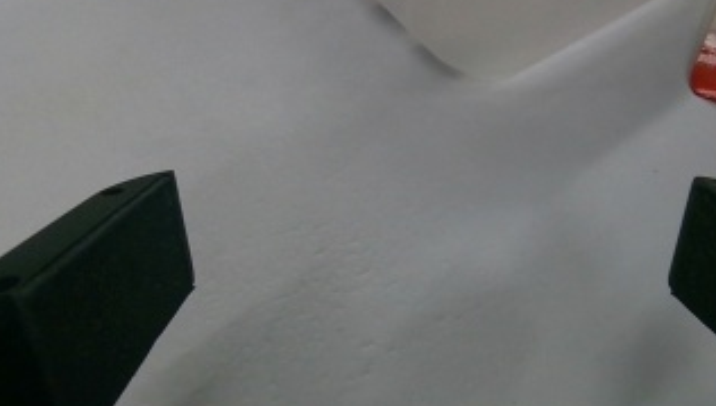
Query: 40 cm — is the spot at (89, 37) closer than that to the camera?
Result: Yes.
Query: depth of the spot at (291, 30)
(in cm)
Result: 17.3 cm.
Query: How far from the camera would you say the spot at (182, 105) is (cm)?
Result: 15.8 cm.
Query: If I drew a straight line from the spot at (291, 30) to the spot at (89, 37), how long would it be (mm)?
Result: 69 mm.
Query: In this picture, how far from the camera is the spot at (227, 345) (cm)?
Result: 11.8 cm.
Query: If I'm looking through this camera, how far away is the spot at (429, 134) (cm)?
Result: 14.7 cm.
